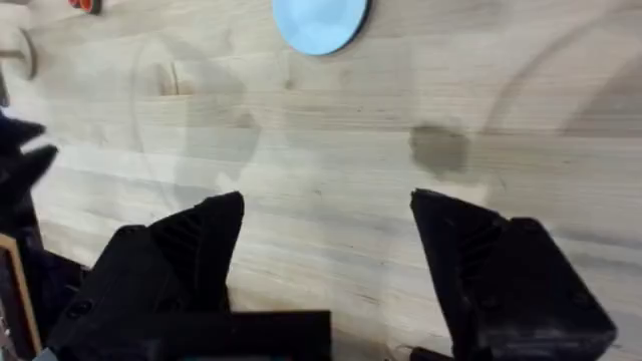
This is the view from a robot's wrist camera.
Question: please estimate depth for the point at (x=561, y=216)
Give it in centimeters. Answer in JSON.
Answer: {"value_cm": 31.5}

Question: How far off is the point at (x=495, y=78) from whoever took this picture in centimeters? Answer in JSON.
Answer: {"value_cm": 31.7}

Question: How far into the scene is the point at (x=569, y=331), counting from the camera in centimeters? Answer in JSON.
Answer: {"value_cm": 14.0}

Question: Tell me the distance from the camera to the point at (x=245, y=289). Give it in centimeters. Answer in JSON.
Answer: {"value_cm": 55.1}

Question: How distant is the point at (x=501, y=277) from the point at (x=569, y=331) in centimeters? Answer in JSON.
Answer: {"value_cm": 3.2}

